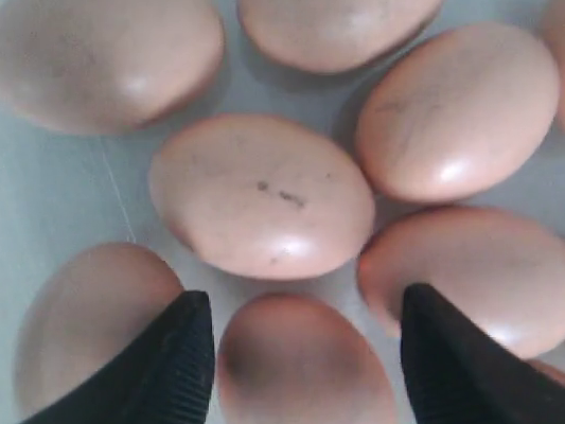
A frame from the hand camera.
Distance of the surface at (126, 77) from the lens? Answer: The distance between the camera and the surface at (126, 77) comes out to 121 mm.
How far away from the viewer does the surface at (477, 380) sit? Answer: From the viewpoint of this photo, the surface at (477, 380) is 79 mm away.
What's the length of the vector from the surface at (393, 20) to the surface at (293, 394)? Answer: In the real scene, the surface at (393, 20) and the surface at (293, 394) are separated by 89 mm, point to point.
